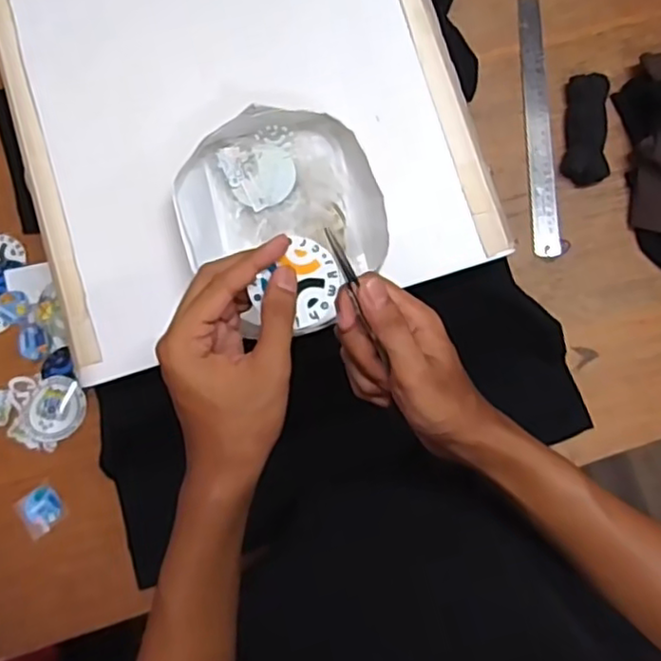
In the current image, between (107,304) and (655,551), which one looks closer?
(655,551)

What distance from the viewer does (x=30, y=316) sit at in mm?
738

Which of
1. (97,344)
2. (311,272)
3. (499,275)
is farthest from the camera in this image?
(499,275)

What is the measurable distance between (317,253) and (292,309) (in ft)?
0.133

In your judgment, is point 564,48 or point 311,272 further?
point 564,48

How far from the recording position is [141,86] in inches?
23.31

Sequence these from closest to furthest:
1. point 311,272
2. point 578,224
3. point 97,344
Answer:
point 311,272 → point 97,344 → point 578,224

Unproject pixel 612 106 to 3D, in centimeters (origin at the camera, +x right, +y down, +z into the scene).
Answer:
(34.0, -27.0, 74.4)

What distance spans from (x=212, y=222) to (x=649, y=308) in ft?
1.662

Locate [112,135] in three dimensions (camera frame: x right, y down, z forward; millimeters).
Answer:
(-201, -182, 590)

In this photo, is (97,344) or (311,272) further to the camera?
(97,344)

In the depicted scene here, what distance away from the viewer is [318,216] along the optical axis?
55.8cm

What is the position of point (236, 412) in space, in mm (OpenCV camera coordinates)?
(-53, 45, 387)

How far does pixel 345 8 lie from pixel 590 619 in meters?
0.525

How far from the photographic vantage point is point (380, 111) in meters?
0.576

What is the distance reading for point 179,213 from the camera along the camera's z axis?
20.67 inches

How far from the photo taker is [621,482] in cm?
147.2

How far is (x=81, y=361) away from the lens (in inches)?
22.79

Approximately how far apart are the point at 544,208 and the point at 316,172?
314 millimetres

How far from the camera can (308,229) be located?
56.2 centimetres

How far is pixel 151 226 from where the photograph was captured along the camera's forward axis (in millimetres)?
587

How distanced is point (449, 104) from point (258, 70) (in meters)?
0.181

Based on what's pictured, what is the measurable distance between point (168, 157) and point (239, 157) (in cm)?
7.1
